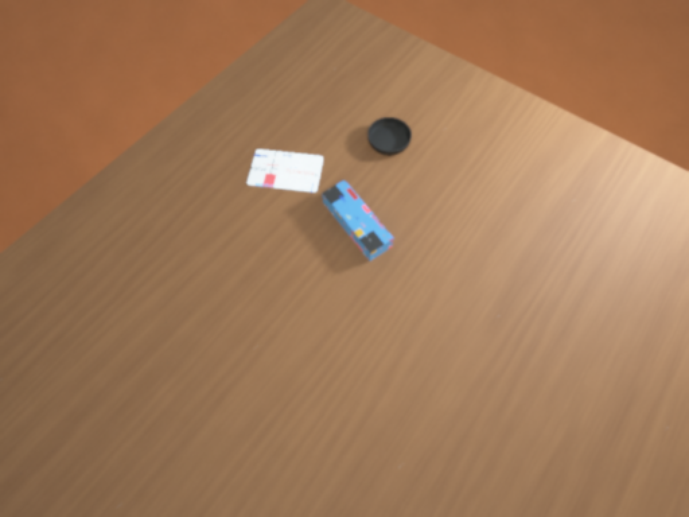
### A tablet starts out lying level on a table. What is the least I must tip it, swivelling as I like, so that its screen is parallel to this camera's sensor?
around 25°

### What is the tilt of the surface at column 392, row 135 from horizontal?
around 0°

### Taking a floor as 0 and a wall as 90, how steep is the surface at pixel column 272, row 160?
around 0°

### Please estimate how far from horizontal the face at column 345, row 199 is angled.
around 0°

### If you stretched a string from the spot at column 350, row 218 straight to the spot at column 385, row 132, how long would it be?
around 14.6 cm

